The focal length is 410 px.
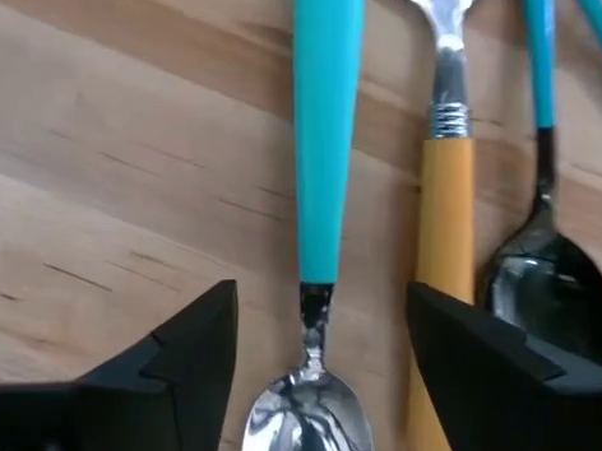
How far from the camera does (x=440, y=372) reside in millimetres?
86

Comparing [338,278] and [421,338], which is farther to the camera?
[338,278]

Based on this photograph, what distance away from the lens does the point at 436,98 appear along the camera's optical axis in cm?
11.0

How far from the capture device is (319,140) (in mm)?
96

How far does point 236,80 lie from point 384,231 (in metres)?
0.058

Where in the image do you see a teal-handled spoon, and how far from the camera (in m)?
(324,150), 0.096 m

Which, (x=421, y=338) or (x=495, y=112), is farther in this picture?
(x=495, y=112)

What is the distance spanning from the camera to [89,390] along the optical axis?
3.7 centimetres

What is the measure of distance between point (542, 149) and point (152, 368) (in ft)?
0.360

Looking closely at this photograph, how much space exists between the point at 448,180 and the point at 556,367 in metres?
0.055

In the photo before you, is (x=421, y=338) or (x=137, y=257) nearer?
(x=421, y=338)

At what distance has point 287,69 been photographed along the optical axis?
0.369ft

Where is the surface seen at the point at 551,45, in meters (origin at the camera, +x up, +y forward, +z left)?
(0.049, 0.112, -0.068)

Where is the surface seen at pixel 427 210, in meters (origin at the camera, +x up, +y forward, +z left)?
(0.004, 0.111, -0.034)

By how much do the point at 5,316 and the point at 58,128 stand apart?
0.055 m

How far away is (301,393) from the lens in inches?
4.63

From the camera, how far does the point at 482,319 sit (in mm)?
83

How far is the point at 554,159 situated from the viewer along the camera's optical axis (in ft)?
0.366
